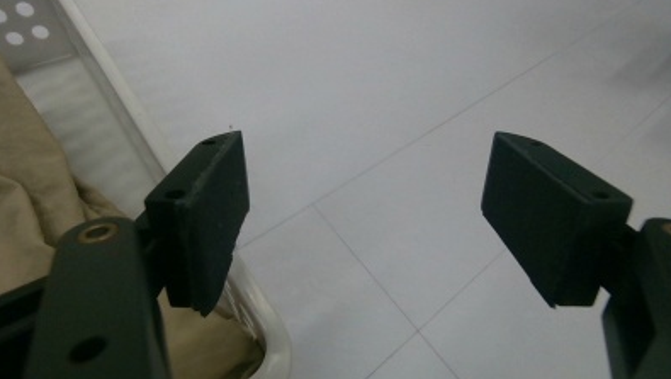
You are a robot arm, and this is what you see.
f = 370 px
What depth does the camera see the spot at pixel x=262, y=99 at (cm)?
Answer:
Around 26.6 cm.
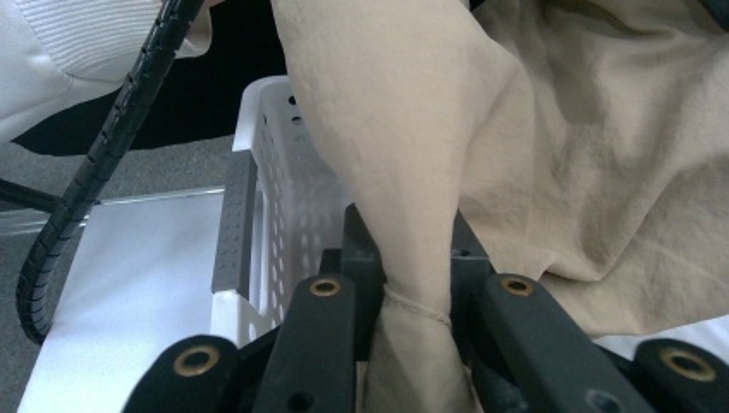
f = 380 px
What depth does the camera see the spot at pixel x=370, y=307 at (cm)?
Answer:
Around 8.2 cm.
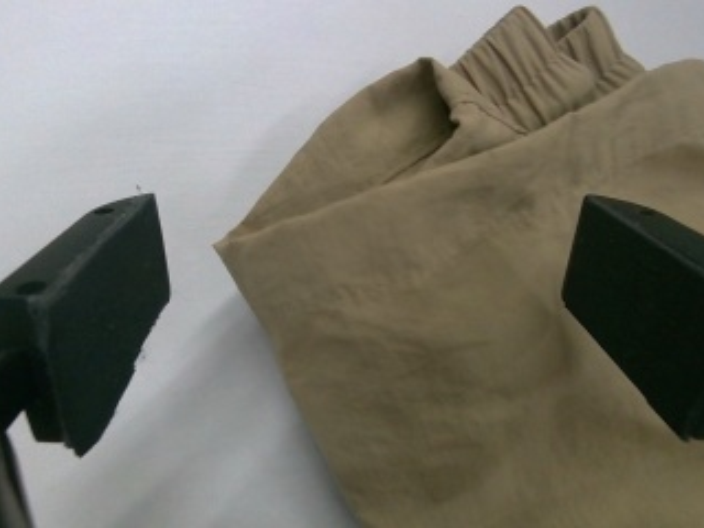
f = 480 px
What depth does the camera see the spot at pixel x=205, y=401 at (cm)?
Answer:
Around 13.7 cm.
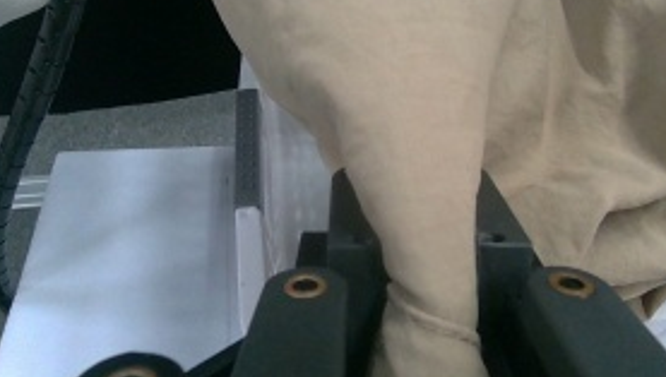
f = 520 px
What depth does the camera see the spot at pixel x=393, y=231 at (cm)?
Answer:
Around 7.8 cm.
